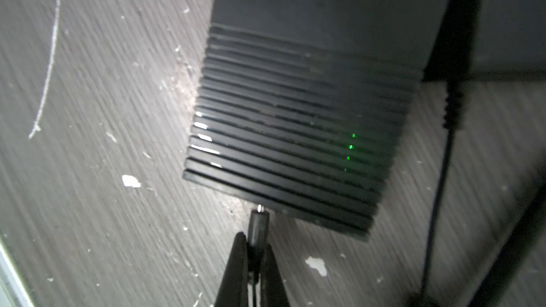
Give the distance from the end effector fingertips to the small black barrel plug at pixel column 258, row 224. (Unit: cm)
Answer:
2.2 centimeters.
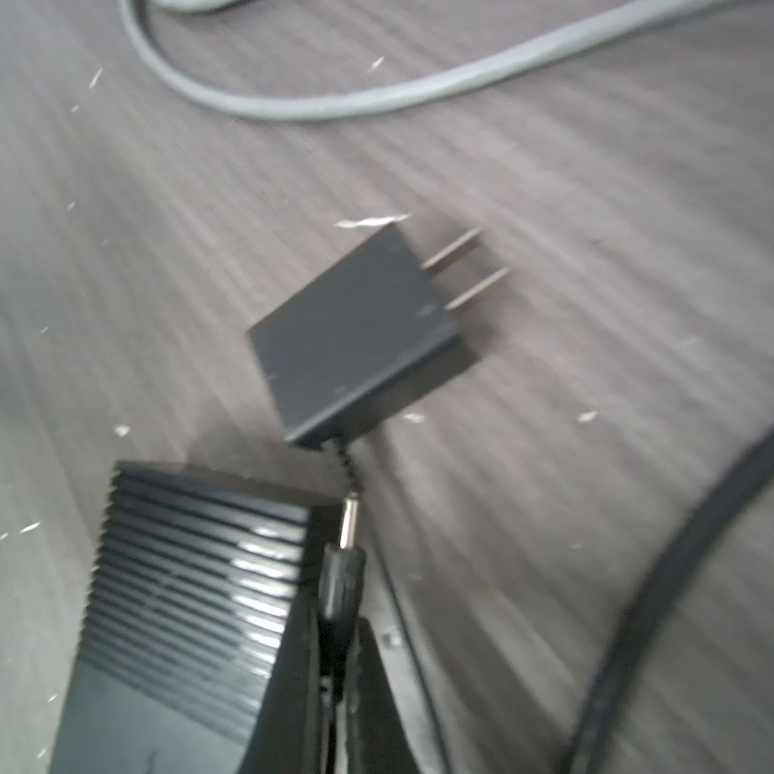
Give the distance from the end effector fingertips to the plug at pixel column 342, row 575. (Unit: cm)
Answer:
2.3 centimeters.
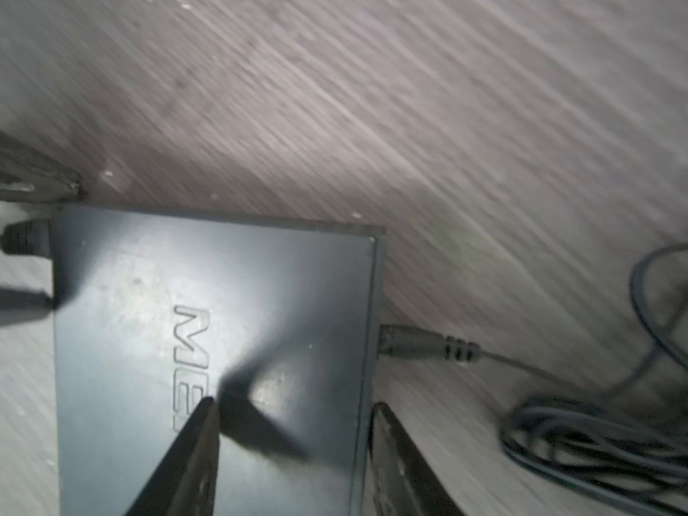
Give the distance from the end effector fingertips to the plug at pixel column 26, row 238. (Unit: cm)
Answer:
10.7 centimeters.
